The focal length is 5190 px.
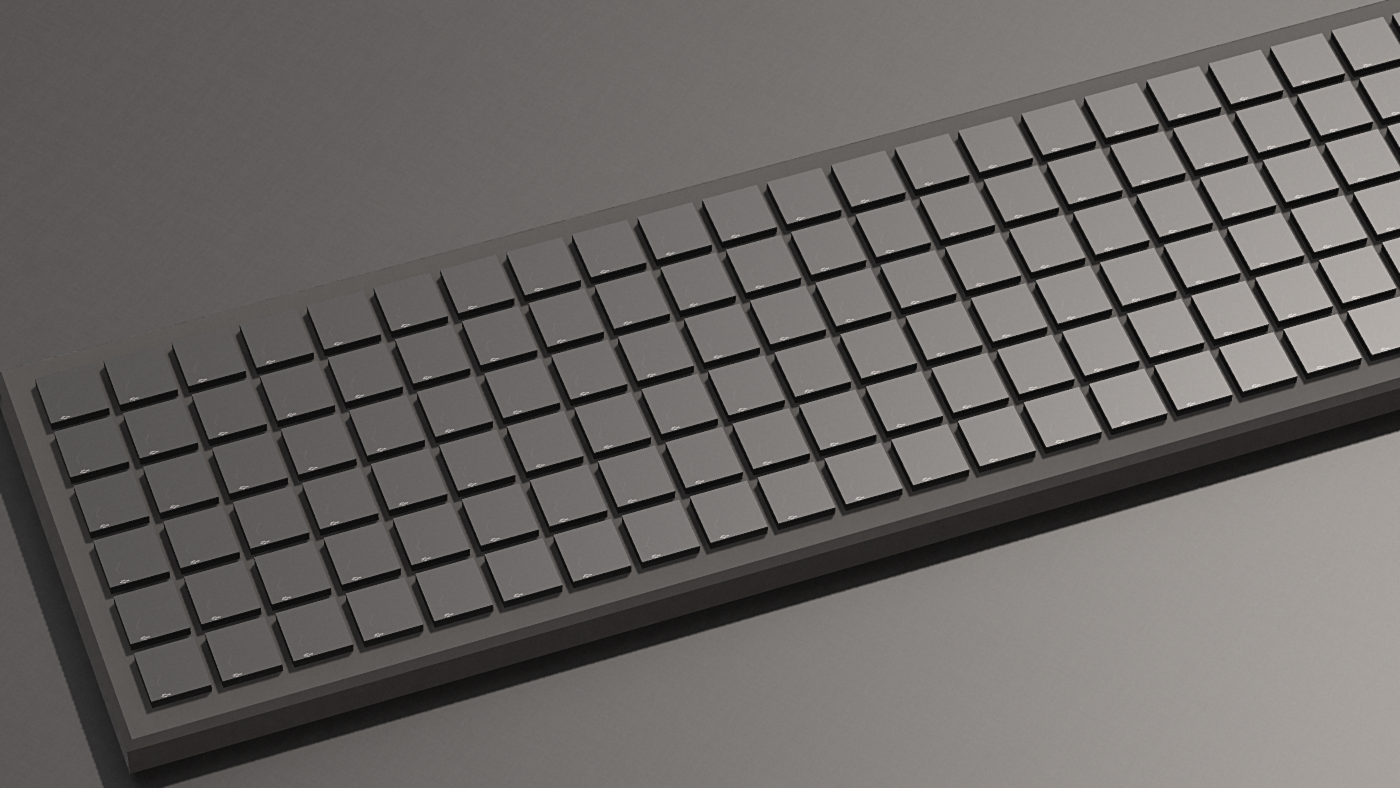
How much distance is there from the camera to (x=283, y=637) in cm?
133.9

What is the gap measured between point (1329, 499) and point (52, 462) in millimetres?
341

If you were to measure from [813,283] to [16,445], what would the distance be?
220 millimetres

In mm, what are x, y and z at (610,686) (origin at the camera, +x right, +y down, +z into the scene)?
(-23, 76, 1350)

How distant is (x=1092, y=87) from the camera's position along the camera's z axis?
4.794 ft

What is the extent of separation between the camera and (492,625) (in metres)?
1.34

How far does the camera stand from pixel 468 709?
1345mm

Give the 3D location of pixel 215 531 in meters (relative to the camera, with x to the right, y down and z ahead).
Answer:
(-0.127, 0.036, 1.357)

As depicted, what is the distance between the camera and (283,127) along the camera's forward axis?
1.47 meters

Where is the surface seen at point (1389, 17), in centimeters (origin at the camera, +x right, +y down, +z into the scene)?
(19.7, -10.7, 147.9)

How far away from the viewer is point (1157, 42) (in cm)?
149.1

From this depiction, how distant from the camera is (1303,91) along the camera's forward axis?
146.1cm

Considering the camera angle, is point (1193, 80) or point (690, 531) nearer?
point (690, 531)

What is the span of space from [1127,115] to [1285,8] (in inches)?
3.04

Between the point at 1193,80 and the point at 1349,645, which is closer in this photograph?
the point at 1349,645

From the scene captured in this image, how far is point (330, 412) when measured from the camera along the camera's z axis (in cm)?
138.6

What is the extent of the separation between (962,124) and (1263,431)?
130mm

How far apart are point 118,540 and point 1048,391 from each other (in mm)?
252

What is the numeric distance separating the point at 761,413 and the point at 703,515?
40 millimetres

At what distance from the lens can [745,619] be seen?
1.36 m
